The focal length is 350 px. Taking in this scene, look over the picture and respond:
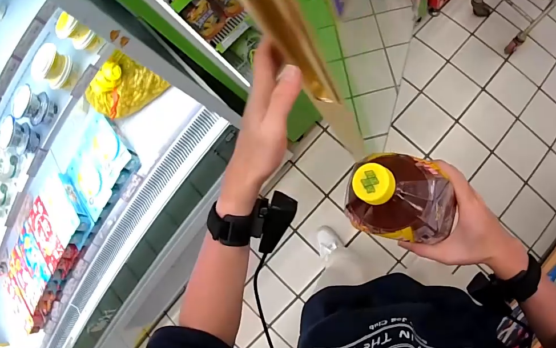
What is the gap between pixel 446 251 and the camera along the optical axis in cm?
35.0

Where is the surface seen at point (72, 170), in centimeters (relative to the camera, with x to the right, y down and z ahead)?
(-69.9, -0.5, 104.2)

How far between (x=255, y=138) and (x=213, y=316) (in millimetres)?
204

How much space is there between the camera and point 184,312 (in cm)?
38.3

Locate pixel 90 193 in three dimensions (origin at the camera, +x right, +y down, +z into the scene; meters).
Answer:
(-0.602, 0.063, 1.010)

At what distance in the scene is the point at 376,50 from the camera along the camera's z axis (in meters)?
1.51

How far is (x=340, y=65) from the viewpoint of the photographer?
149.1 centimetres

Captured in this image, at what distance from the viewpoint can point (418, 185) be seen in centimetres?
27.7

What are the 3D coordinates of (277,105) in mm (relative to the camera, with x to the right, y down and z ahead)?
(-1, -59, 301)

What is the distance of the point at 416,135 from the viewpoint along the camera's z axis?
1.42 m

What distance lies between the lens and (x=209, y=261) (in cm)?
36.0

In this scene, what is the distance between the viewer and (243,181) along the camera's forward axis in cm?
33.0

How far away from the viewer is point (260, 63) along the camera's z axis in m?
0.34
